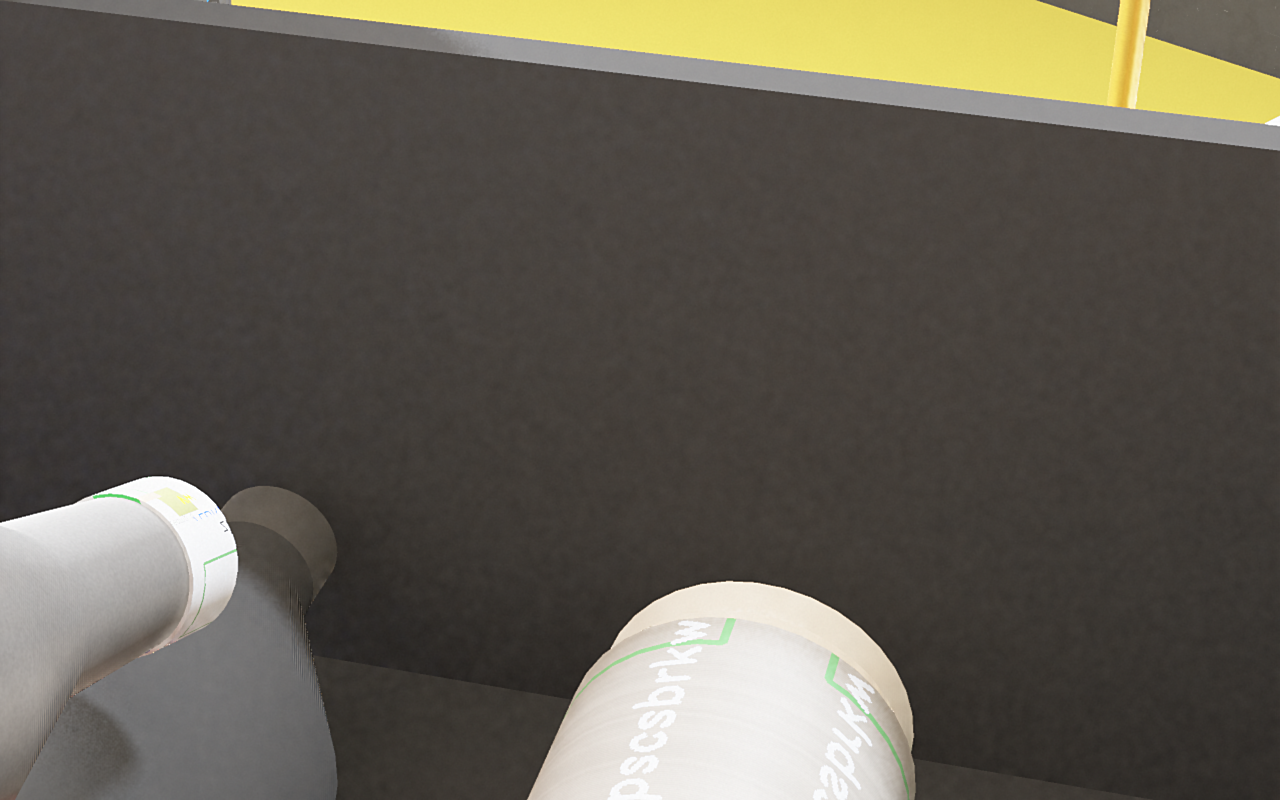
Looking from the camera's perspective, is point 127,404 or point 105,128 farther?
point 127,404

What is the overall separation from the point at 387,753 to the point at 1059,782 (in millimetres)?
160

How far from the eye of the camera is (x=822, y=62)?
2857mm

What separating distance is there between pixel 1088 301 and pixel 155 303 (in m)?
0.22

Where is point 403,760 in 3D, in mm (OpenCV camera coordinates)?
(-56, 86, 560)

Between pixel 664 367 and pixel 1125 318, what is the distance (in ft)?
0.34

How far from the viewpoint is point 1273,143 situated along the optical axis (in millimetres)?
473

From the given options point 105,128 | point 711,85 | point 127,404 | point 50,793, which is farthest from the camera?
point 127,404

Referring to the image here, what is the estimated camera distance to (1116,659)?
53.8 centimetres

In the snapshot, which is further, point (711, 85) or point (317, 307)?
point (317, 307)

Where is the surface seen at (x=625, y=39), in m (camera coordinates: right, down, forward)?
(-0.018, -0.445, 2.907)

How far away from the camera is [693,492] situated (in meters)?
0.54

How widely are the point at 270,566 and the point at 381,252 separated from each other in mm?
75

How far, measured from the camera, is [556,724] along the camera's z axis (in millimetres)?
574

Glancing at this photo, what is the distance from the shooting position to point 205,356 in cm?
55.9

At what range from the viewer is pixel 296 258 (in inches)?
21.22

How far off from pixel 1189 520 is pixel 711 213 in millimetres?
125

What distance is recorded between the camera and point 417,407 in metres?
0.55

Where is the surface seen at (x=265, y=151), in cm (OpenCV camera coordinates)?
(-8.4, -5.6, 52.7)

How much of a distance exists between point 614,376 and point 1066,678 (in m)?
0.13

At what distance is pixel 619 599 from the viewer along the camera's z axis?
56.4 cm

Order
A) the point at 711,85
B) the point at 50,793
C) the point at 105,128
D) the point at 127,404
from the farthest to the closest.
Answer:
the point at 127,404
the point at 105,128
the point at 711,85
the point at 50,793
